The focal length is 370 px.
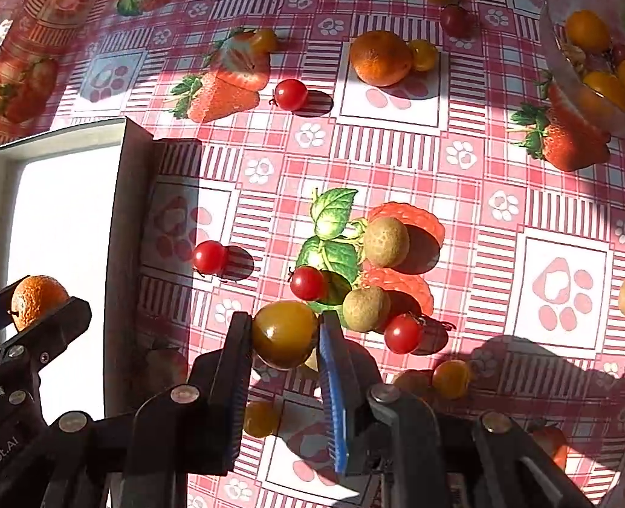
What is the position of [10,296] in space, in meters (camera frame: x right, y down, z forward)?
(-0.152, 0.025, 0.142)

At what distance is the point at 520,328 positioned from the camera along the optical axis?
191 millimetres

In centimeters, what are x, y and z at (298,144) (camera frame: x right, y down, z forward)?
(-0.9, -7.1, 23.3)

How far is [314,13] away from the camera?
0.800ft

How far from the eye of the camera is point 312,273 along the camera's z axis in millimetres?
206

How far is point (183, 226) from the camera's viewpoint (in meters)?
0.241

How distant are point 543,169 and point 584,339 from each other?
0.110 metres

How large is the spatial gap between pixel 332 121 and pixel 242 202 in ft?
0.258

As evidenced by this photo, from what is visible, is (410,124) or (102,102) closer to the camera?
(410,124)

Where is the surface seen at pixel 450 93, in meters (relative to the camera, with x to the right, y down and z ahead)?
(0.093, -0.103, 0.216)

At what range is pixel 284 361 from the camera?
11.1 cm

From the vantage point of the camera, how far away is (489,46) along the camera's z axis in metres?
0.213

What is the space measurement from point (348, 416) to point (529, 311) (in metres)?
0.169

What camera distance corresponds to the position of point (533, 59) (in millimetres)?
206

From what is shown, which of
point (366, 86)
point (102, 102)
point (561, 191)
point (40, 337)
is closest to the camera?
point (40, 337)

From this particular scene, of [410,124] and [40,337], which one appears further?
[410,124]

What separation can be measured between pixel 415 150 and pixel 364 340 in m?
0.118

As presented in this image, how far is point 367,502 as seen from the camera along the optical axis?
0.642ft

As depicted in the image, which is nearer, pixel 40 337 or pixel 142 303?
pixel 40 337

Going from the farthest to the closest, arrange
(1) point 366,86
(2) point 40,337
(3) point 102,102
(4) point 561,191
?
1. (3) point 102,102
2. (1) point 366,86
3. (4) point 561,191
4. (2) point 40,337

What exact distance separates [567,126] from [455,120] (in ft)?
0.274

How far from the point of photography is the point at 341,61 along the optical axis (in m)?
0.234

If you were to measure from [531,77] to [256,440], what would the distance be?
0.997 ft
